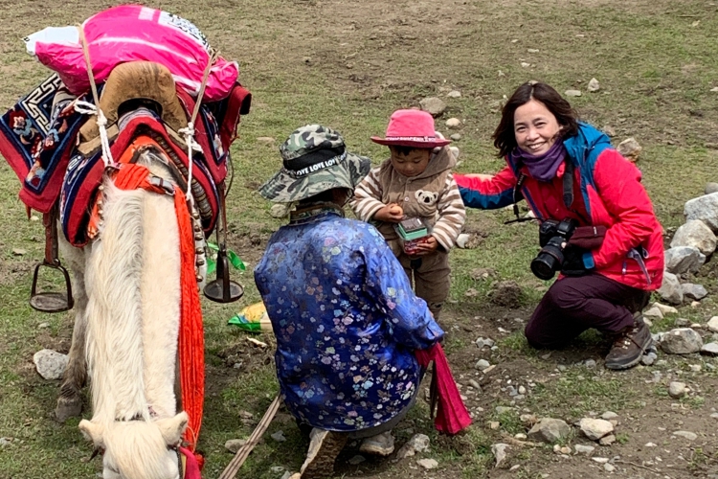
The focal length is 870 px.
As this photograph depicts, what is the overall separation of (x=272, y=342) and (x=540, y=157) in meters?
1.51

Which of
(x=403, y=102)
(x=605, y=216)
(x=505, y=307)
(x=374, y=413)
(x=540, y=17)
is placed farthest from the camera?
(x=540, y=17)

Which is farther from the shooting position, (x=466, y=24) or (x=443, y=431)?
(x=466, y=24)

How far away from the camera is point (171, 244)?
2.70m

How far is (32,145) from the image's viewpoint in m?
3.82

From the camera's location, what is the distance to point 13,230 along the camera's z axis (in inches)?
208

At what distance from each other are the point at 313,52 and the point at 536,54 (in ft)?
7.27

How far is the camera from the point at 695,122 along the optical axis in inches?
267

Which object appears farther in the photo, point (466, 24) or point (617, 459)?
point (466, 24)

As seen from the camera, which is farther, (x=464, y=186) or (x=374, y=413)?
(x=464, y=186)

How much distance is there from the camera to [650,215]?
3.63 m

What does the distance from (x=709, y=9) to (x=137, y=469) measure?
8.62 metres

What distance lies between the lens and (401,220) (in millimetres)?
3689

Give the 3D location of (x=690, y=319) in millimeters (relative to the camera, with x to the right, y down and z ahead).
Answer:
(1554, 374, 4078)

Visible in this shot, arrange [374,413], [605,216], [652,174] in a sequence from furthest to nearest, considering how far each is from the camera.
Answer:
[652,174]
[605,216]
[374,413]

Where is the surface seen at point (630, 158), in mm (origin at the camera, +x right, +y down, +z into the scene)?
(1899, -566, 6090)

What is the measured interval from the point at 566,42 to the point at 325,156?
6.24 m

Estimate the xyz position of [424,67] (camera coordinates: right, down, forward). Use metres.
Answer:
(0.61, -1.61, 8.16)

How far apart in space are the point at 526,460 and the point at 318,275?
101cm

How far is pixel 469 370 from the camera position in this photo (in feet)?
12.7

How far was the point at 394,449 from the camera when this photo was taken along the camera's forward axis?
3275 mm

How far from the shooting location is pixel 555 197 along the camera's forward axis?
12.8ft

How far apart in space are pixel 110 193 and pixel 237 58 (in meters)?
6.11
